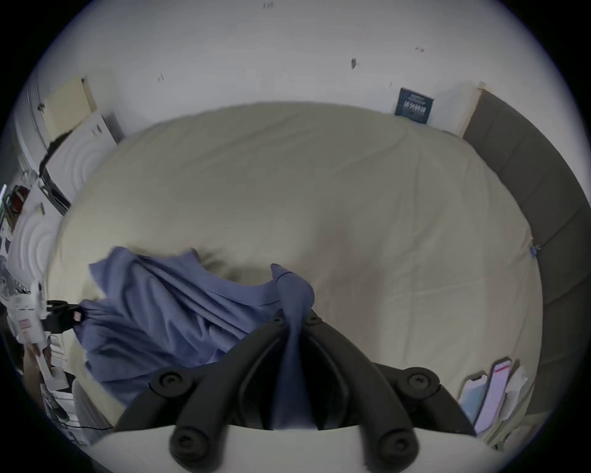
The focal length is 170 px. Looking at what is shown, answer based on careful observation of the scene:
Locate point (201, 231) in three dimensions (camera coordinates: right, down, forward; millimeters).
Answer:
(-150, -9, 253)

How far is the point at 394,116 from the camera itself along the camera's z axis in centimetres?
52.9

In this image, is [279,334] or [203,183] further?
[203,183]

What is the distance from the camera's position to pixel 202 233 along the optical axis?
0.250m

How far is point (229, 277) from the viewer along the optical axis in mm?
216

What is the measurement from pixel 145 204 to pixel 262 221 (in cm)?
30.1

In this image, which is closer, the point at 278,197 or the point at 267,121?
the point at 278,197

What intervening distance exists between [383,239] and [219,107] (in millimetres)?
968

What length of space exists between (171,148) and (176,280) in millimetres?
478

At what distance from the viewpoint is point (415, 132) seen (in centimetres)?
42.8

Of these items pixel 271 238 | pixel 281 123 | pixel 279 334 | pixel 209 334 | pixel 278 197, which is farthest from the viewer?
pixel 281 123

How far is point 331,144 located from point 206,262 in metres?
0.347

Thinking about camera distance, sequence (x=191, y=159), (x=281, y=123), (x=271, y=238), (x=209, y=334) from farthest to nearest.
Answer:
(x=281, y=123) → (x=191, y=159) → (x=271, y=238) → (x=209, y=334)

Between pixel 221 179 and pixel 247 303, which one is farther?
pixel 221 179

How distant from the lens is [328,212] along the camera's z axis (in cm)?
25.9

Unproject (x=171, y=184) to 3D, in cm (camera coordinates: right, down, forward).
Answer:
(-28.1, -11.8, 31.8)

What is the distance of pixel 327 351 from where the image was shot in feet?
0.210

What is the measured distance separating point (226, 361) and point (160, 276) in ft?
0.710

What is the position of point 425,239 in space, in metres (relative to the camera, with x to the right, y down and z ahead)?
(0.208, 0.004, 0.229)

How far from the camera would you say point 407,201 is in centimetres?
26.6

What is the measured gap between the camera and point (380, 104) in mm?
582

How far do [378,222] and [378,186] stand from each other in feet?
0.265

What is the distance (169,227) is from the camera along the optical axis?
259mm
